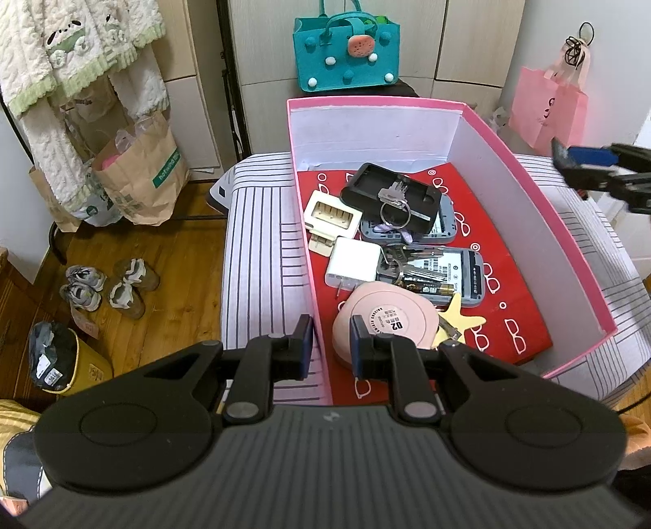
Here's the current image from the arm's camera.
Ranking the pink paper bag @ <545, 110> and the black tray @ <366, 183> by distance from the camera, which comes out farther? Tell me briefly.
The pink paper bag, it's more distant.
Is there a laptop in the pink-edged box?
No, there isn't.
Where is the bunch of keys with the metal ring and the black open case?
The keys with the metal ring are lying on the black open case.
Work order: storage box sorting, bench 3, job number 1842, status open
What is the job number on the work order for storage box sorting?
1842
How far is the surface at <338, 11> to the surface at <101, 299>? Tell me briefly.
Roughly 135.8 centimeters.
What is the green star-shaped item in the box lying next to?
The star is yellow, not green; it's next to the round pink case.
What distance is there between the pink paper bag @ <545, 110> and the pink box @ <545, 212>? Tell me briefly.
About 85.4 centimeters apart.
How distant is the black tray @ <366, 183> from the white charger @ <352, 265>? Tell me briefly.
Best guess: 8.4 centimeters.
